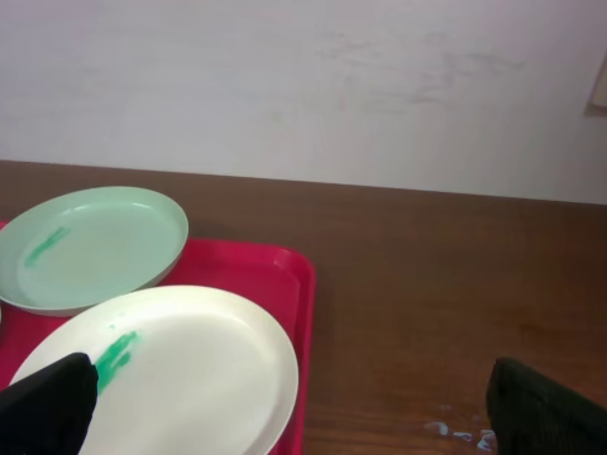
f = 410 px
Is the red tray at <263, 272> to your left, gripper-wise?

Yes.

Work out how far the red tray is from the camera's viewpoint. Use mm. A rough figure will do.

416

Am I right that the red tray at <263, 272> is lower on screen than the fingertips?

No.

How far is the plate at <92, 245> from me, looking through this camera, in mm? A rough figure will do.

424

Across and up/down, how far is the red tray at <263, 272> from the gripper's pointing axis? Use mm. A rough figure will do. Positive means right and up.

[-28, -144]

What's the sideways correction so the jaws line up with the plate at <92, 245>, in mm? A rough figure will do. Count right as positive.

-206

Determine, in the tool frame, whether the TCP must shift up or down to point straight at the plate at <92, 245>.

down

